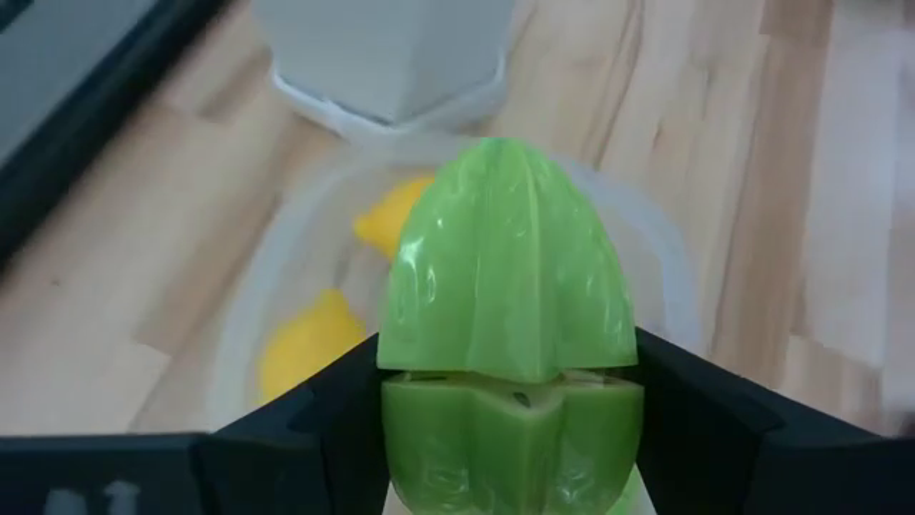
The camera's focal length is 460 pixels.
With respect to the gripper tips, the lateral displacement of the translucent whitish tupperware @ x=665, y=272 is 71 mm to the right.
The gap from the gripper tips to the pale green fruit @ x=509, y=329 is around 33 mm.
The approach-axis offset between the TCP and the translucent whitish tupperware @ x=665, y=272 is 77 mm.
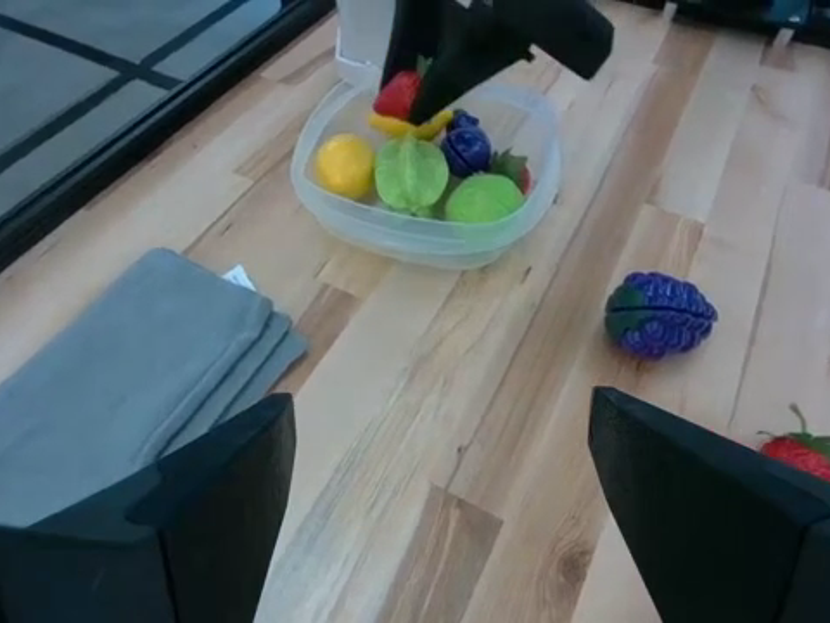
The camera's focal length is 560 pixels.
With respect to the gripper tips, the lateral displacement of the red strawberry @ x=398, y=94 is 4 mm to the left.
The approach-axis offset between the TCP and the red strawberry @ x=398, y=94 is 286 mm.
